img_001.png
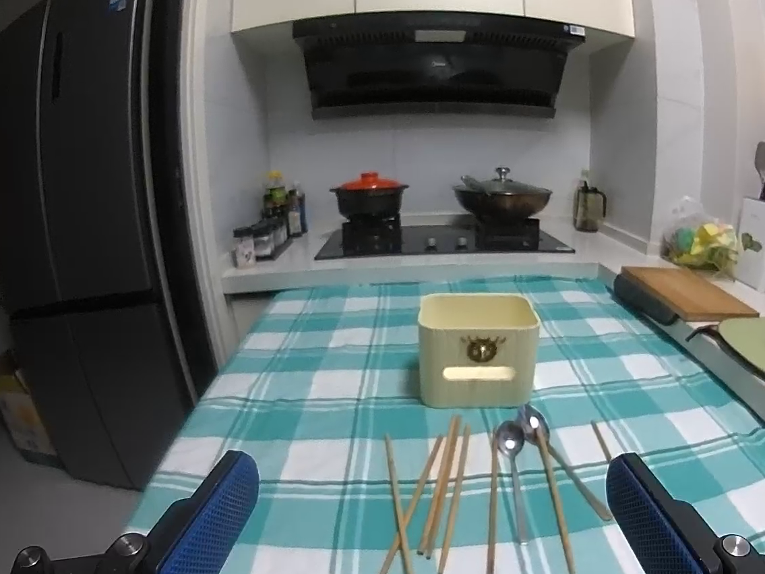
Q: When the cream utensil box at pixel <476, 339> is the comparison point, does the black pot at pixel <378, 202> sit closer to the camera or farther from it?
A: farther
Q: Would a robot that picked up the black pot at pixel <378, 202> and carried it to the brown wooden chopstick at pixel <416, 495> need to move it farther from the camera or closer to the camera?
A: closer
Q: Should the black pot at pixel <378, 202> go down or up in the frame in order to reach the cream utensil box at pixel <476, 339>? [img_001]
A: down
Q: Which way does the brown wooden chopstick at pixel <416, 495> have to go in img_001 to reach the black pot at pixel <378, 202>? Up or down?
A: up
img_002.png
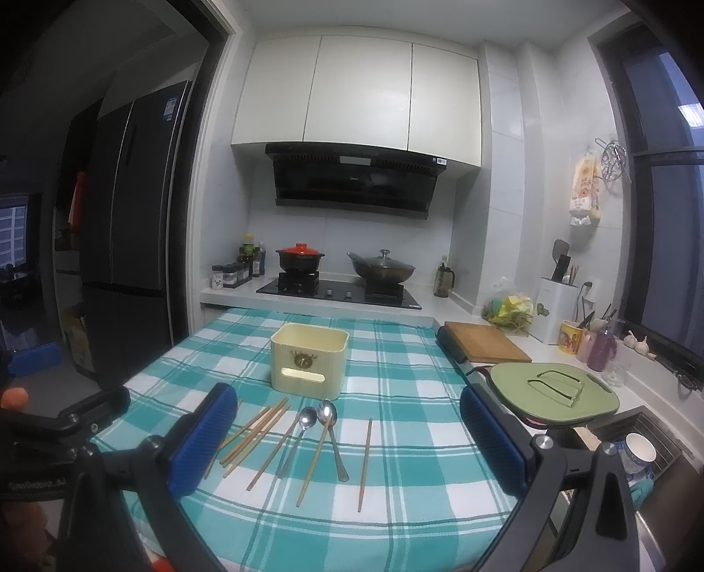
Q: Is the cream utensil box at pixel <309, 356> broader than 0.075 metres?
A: yes
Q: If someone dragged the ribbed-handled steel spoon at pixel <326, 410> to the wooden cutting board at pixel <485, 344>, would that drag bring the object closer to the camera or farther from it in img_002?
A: farther
